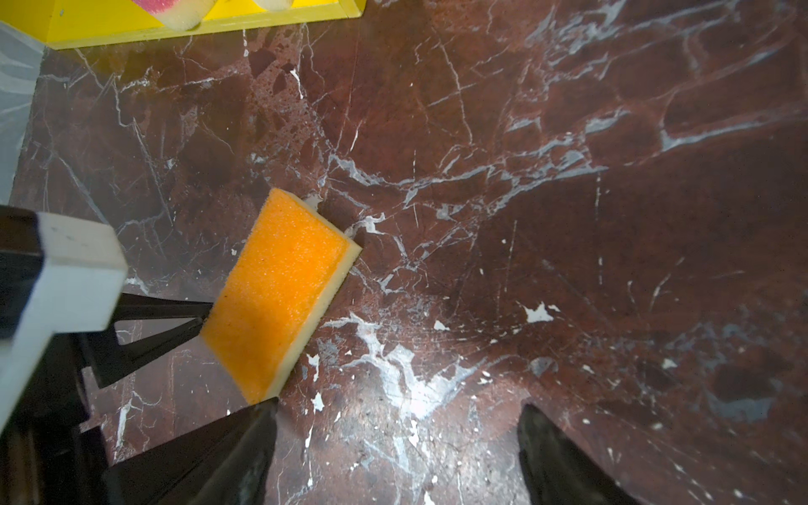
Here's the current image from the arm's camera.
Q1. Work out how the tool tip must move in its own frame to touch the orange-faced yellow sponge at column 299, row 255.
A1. Left by 2.2 inches, up by 0.3 inches, forward by 3.8 inches

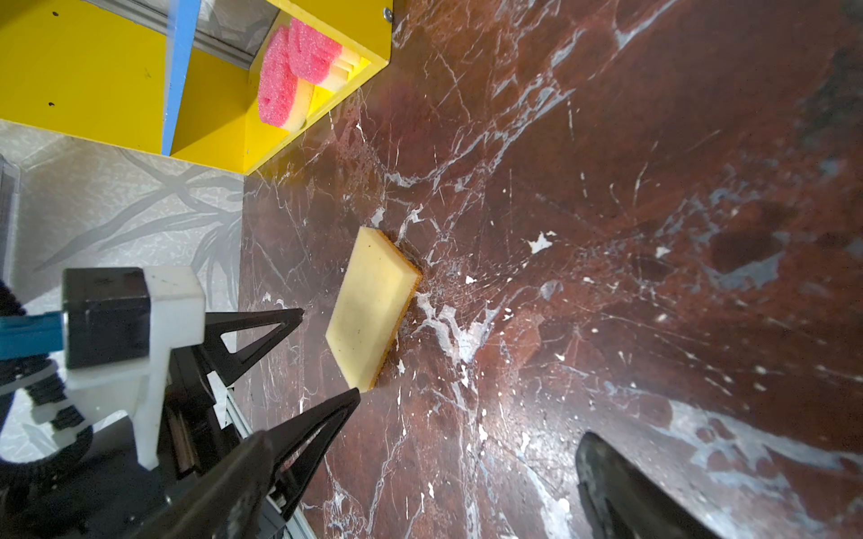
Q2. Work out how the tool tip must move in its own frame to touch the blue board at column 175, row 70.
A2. Left by 9.3 inches, up by 4.7 inches, forward by 11.4 inches

